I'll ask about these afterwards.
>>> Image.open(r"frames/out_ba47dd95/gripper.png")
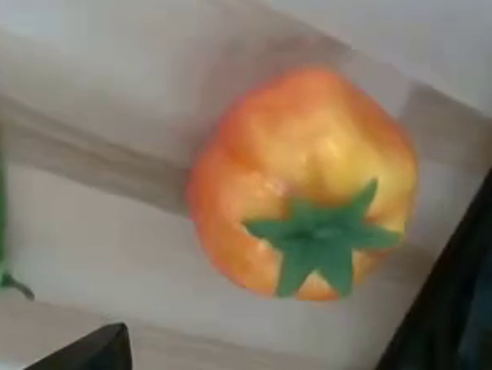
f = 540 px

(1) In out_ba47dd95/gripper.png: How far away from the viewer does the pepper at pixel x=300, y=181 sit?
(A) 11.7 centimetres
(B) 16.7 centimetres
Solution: B
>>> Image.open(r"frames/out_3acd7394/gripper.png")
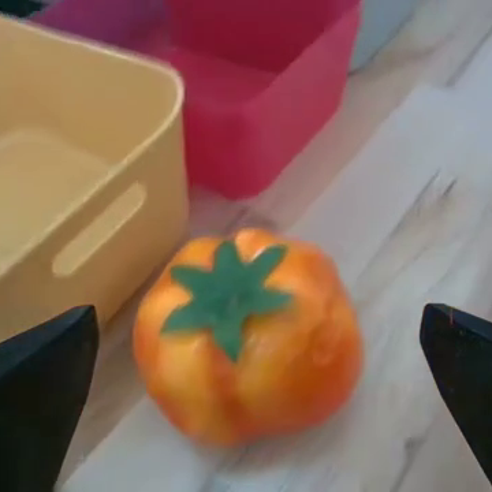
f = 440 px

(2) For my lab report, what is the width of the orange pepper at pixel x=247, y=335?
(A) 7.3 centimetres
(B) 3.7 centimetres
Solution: A
